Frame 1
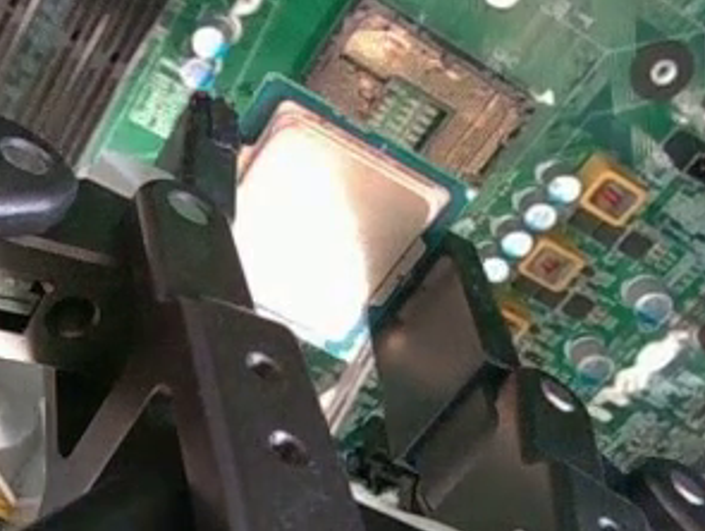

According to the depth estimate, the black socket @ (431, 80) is 185 millimeters from the camera.
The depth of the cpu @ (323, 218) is 152 millimeters.
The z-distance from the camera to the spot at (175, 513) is 77 millimeters.
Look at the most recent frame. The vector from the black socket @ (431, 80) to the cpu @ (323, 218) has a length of 48 millimeters.
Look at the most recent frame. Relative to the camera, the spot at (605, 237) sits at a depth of 207 millimeters.
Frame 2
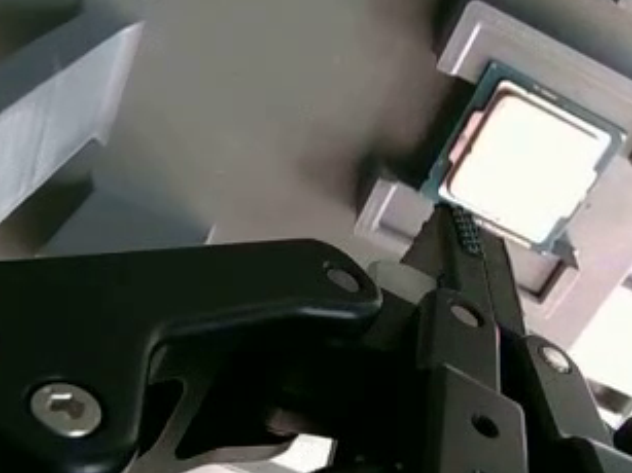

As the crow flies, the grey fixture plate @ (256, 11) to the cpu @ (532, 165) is 75 millimeters.
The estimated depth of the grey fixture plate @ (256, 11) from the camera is 202 millimeters.
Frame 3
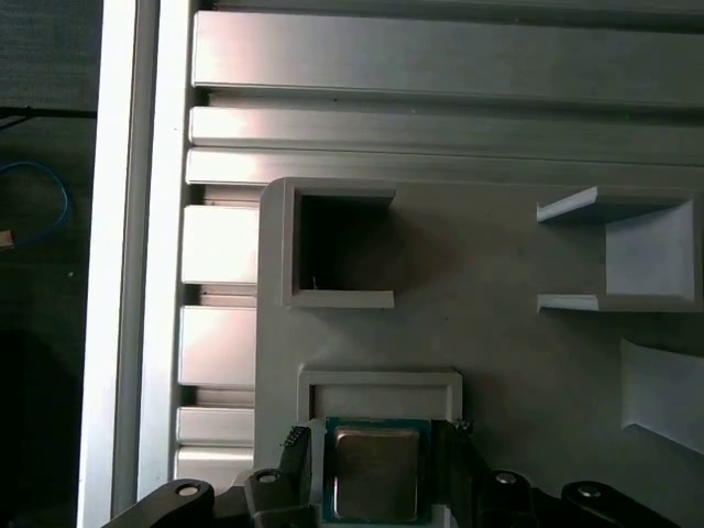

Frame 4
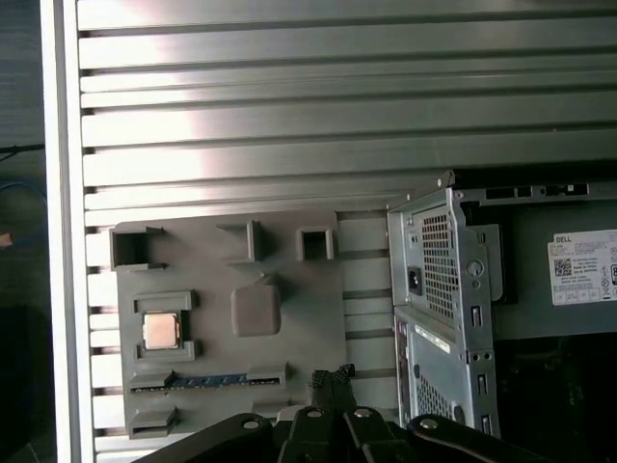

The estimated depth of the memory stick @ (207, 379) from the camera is 364 millimeters.
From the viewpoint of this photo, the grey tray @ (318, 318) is 375 millimeters away.
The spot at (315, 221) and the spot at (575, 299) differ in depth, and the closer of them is the spot at (575, 299).
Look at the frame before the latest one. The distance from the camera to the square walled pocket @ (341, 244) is 168 millimeters.
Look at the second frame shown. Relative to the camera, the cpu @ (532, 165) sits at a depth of 194 millimeters.
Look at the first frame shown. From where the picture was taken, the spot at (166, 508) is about 77 millimeters away.
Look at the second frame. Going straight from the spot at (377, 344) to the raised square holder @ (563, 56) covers 102 millimeters.
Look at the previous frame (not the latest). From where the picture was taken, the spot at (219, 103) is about 181 millimeters away.
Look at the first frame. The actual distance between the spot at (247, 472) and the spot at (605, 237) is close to 147 millimeters.
